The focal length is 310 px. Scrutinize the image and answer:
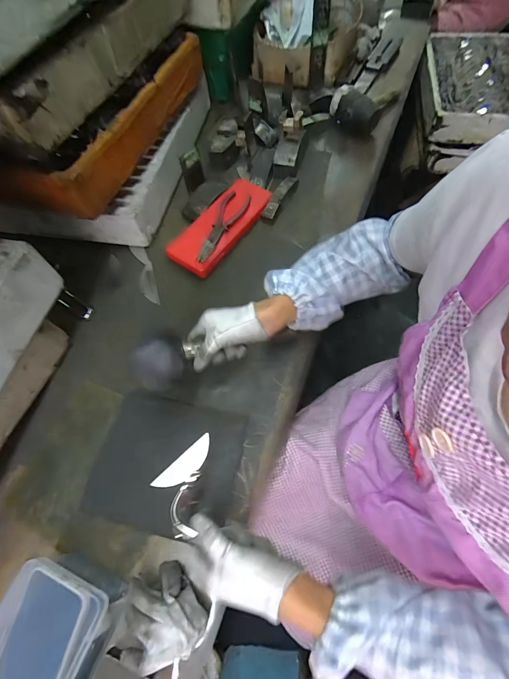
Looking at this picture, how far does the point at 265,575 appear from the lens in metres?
0.296

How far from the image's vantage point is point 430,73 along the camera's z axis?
1.157m

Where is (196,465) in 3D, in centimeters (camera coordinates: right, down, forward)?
(-8.5, 18.4, 45.4)

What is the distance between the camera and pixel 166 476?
447 millimetres

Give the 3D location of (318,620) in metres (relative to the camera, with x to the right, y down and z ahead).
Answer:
(0.057, 0.251, 0.278)

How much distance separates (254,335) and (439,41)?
1.673m

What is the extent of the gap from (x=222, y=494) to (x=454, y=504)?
291mm

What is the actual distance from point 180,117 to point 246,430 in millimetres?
737

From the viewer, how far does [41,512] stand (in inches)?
17.72

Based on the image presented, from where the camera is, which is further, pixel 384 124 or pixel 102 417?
pixel 384 124

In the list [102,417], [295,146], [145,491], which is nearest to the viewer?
[145,491]

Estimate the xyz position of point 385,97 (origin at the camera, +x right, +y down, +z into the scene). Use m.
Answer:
(0.361, -0.665, 0.858)

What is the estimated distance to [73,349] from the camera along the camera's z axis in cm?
56.2

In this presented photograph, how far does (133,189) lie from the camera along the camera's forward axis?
2.086 feet

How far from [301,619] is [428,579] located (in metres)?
0.211

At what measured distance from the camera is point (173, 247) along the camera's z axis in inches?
24.84

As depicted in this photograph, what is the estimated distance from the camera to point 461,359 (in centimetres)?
23.4

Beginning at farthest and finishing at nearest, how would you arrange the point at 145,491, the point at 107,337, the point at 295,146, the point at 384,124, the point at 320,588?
1. the point at 384,124
2. the point at 295,146
3. the point at 107,337
4. the point at 145,491
5. the point at 320,588

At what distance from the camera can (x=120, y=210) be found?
1.955ft

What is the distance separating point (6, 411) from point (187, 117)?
0.743 m

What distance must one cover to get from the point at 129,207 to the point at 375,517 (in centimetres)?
66.1

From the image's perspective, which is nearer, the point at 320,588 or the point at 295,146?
the point at 320,588

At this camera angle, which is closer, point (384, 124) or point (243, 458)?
point (243, 458)
